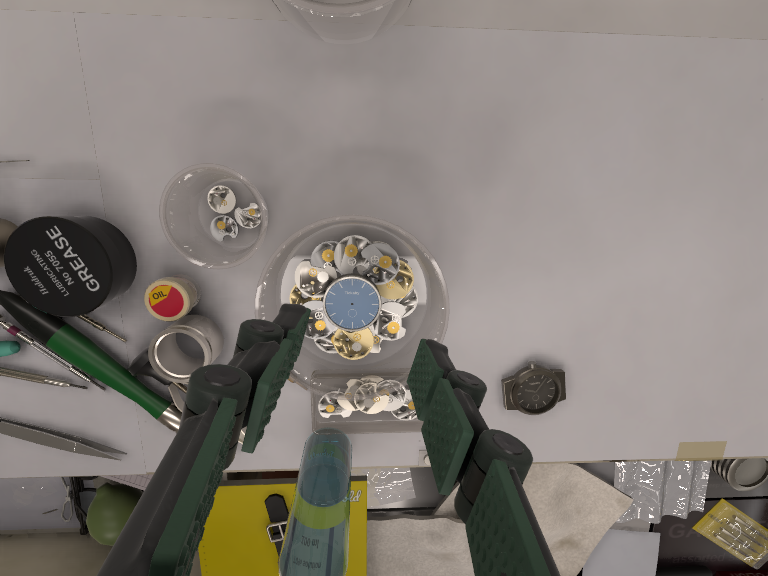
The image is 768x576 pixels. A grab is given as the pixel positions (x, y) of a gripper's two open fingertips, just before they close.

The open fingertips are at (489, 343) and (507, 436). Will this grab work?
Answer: No

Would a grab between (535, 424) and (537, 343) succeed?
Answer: Yes

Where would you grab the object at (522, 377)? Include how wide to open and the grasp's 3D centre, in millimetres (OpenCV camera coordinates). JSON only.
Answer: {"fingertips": [[533, 416], [534, 352]], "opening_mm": 52, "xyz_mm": [111, 72, 288]}

